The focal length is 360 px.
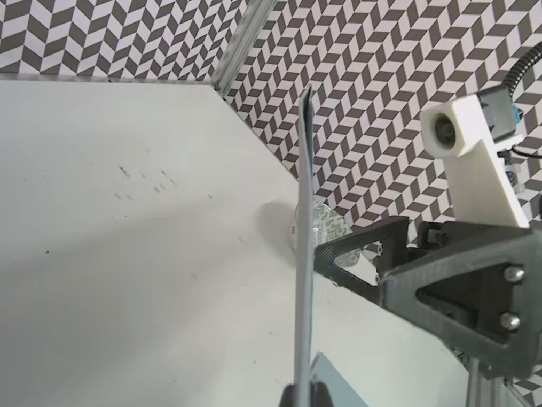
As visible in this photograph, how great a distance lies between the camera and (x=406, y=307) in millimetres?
170

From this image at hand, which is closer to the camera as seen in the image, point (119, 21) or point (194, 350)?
point (194, 350)

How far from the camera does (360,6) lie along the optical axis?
61.3 cm

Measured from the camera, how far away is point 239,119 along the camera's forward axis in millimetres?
728

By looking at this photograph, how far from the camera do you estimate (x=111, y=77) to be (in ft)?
1.917

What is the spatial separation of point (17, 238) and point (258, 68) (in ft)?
1.786

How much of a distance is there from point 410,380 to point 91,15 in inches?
25.40

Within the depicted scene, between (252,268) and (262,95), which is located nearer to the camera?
(252,268)

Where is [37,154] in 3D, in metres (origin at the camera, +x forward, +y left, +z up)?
(0.413, 0.261, 0.052)

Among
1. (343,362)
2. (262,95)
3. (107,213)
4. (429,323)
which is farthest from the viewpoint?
(262,95)

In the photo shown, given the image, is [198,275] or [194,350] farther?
[198,275]

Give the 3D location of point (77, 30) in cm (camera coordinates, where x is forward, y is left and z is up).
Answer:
(48.6, 25.8, 21.8)

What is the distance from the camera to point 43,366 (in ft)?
0.955

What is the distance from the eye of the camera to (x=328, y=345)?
0.468 m

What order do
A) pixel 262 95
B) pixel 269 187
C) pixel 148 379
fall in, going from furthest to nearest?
pixel 262 95 > pixel 269 187 > pixel 148 379

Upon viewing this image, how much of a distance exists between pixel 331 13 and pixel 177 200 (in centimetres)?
43.1

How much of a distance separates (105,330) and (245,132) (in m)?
0.457

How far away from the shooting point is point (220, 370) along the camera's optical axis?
367 millimetres

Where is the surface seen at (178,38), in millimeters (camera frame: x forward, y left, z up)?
(630, 161, 273)

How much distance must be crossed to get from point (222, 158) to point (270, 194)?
100 mm

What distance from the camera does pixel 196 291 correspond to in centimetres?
41.1

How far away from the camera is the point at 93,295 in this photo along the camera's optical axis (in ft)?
1.135

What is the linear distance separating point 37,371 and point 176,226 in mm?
202
